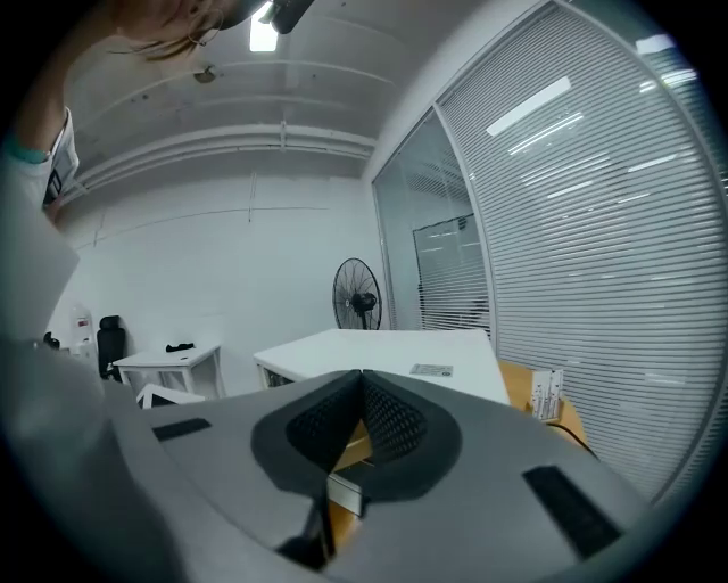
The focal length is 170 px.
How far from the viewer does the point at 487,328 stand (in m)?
0.78

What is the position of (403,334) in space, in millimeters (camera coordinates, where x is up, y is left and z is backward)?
(-108, -86, -378)

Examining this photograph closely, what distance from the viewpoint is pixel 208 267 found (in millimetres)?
1359

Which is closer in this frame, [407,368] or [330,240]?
[407,368]

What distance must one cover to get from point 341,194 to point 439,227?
1.32 metres

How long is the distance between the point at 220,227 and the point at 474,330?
2.16m

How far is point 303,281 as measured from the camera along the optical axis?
65.89 inches

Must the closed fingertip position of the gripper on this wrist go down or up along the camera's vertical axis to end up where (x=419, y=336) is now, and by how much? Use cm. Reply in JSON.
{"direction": "down", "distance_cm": 5.2}

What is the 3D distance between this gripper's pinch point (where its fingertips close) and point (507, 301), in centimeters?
86.4

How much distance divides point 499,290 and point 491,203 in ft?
1.38

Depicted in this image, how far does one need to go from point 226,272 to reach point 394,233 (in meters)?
1.68

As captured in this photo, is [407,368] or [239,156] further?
[239,156]

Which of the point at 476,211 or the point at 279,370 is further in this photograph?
the point at 476,211

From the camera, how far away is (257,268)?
1.53 metres

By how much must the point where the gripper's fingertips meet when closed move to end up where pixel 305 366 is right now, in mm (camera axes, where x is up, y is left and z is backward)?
(-70, 85, -137)

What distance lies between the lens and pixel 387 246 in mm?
1688

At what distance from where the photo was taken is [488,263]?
72.8 centimetres

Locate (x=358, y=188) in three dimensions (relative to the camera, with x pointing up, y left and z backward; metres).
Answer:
(1.204, 0.079, -1.936)

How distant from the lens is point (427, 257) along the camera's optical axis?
1184mm

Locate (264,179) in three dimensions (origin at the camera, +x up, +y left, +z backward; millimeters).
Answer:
(1203, 1130, -1577)

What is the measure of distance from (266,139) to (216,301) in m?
1.65

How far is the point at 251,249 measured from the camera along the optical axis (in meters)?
1.52

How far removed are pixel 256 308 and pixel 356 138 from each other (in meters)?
1.97

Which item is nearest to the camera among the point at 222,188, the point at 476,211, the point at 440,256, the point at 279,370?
the point at 279,370

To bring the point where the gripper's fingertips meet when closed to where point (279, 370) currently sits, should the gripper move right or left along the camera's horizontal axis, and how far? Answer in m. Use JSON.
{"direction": "left", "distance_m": 0.135}

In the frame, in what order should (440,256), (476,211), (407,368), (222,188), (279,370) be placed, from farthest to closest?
(222,188), (440,256), (476,211), (279,370), (407,368)

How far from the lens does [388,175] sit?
57.79 inches
